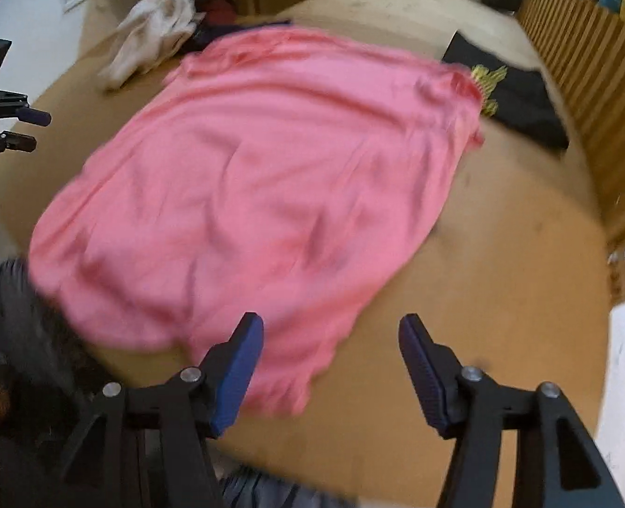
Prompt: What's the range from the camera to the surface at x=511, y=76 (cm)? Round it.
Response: roughly 36 centimeters

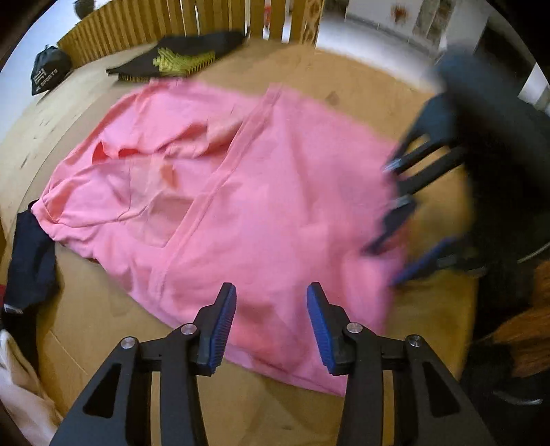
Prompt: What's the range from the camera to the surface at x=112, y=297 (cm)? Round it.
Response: roughly 22 centimeters

